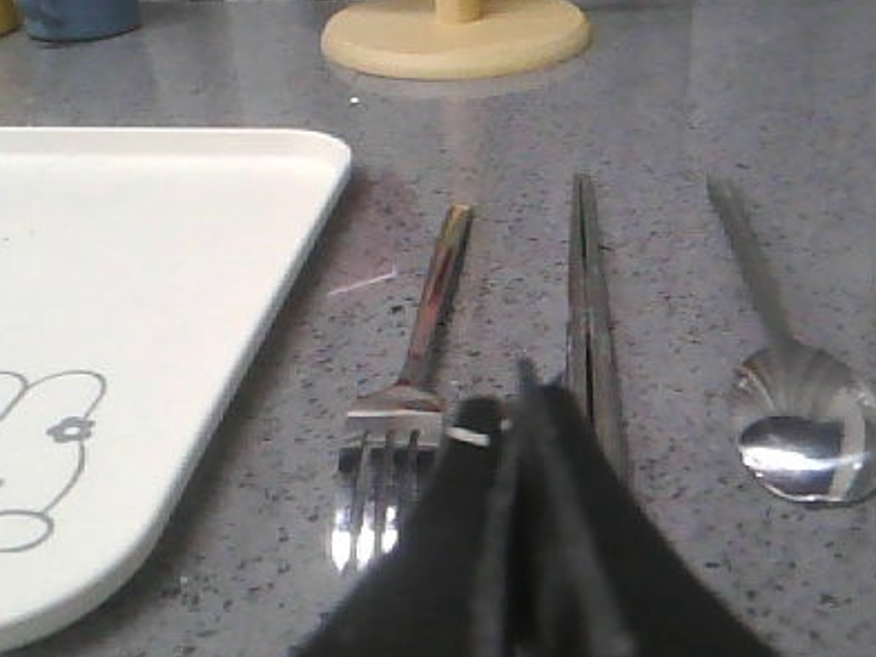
If the spoon at column 812, row 442 tows the fork at column 397, row 419 behind it, which way is the pair heading in the image, right or left? -> right
To avoid crossing, the arm entering from the image's left edge should take which object, the spoon at column 812, row 442 or the fork at column 397, row 419? -> the fork
What sign is the plate at column 34, row 308's horizontal offset from centre if rightward counts as positive, positive or negative? -> negative
